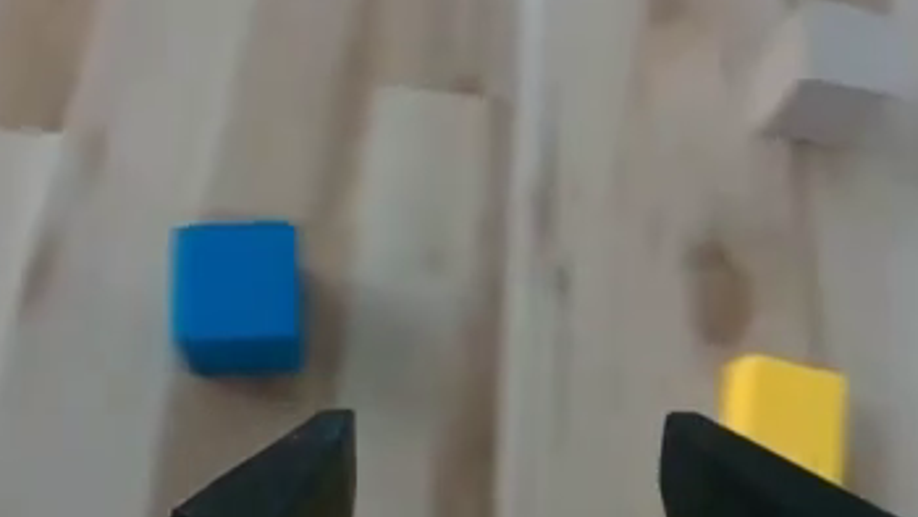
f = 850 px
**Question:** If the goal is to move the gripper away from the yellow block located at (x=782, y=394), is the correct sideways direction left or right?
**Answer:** Left.

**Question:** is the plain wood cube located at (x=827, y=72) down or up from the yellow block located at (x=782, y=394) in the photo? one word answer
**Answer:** Up.

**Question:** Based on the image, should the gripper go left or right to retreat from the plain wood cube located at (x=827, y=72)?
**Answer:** Left.

